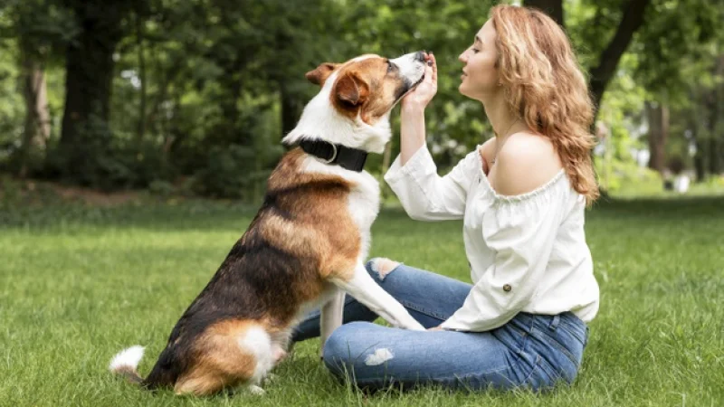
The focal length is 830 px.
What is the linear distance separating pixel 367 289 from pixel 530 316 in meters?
0.75

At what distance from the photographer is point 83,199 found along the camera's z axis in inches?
685

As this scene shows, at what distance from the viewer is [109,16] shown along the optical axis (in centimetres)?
1847

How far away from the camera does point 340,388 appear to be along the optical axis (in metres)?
3.74

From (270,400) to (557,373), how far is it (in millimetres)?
1265

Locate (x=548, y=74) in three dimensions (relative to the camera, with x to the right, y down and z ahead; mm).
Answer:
(782, -540, 3459)

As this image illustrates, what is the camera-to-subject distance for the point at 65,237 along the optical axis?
11.9m

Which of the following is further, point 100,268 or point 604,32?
point 604,32

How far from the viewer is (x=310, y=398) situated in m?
3.66

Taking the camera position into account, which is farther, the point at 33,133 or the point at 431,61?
the point at 33,133

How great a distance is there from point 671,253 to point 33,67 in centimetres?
1727

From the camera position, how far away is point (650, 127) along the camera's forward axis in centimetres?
5238

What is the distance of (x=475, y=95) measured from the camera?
3783 mm

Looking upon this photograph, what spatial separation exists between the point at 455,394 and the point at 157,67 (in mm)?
19064

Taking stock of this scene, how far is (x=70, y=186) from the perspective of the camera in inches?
724

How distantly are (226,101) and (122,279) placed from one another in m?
13.1

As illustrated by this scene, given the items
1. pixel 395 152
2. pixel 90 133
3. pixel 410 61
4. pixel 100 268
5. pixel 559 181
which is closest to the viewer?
pixel 559 181

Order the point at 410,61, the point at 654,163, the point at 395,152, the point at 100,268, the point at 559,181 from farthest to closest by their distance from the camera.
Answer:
the point at 654,163 > the point at 395,152 > the point at 100,268 > the point at 410,61 > the point at 559,181

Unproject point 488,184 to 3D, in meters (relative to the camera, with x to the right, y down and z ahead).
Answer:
(0.54, -0.08, 3.55)

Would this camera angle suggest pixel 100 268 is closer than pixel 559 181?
No

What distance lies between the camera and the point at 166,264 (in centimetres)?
896

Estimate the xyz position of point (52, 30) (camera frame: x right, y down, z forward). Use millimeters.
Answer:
(-5710, -3202, 15273)

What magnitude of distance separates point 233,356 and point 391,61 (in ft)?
5.60
